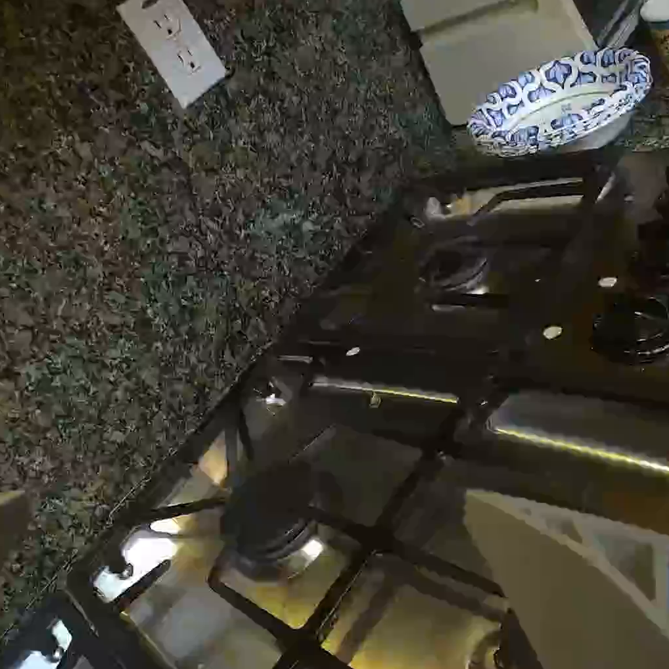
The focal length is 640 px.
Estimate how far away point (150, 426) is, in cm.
62.2
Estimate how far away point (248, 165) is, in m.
0.674
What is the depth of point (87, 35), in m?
0.561
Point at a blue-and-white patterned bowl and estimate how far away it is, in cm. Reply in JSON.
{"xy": [586, 78], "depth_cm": 64.5}
